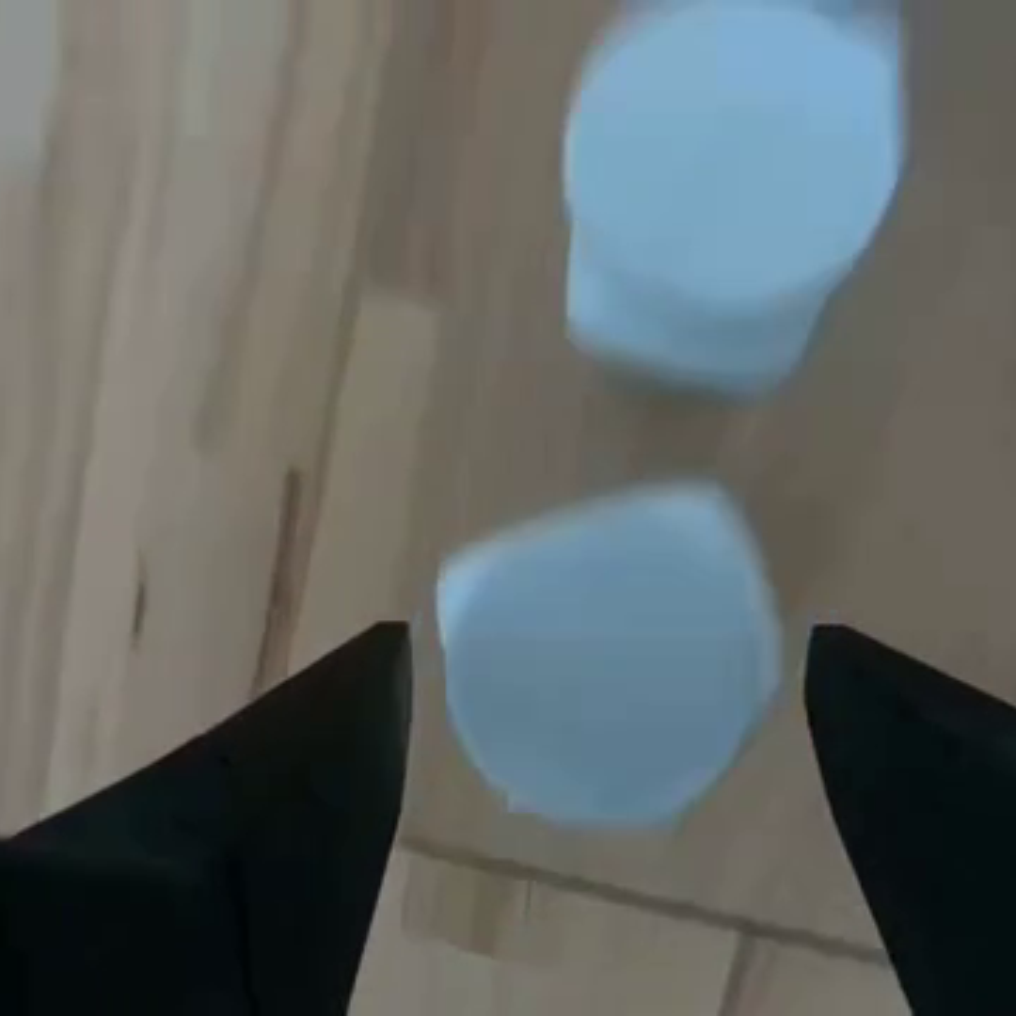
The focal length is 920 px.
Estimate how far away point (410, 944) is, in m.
0.26
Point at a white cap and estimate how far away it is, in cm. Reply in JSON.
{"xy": [735, 156], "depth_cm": 10.5}
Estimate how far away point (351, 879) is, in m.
0.08
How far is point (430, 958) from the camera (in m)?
0.26
